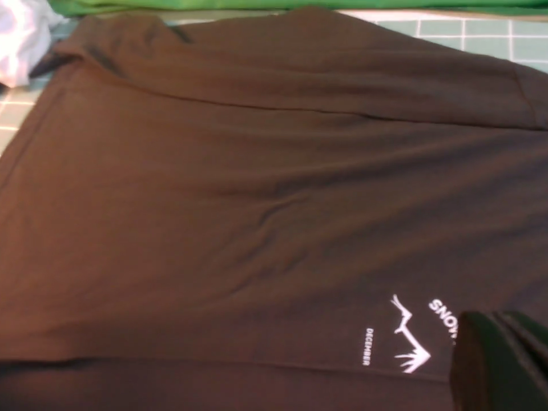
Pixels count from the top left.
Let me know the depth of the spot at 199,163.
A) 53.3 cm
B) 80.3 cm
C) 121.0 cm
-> A
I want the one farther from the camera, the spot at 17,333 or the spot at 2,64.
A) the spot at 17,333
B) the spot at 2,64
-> B
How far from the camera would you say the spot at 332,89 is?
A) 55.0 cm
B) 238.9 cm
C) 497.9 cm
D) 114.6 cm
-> A
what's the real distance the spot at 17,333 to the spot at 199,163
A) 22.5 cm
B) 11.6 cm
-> A
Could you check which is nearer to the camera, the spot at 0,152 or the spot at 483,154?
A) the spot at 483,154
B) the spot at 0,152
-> A
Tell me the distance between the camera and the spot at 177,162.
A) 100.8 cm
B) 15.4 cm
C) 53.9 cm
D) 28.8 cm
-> C
